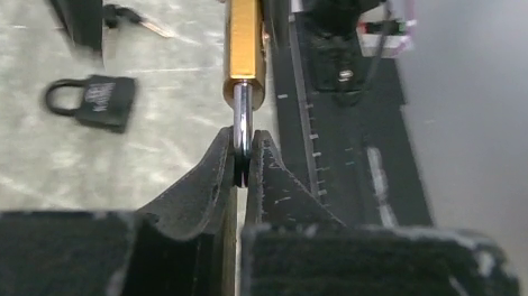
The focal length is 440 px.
For the black padlock, the width is five centimetres.
The estimated depth of the black padlock from the camera is forty-three centimetres.
